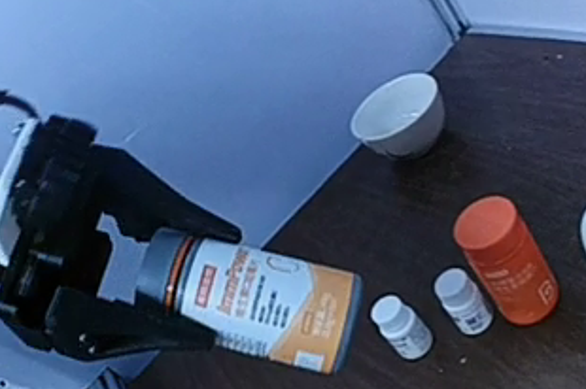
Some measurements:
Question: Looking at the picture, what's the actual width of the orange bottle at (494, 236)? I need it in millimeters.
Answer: 51 mm.

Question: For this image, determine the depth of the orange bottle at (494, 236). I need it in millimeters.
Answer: 450 mm.

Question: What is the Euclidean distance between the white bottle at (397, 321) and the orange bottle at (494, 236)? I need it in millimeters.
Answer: 123 mm.

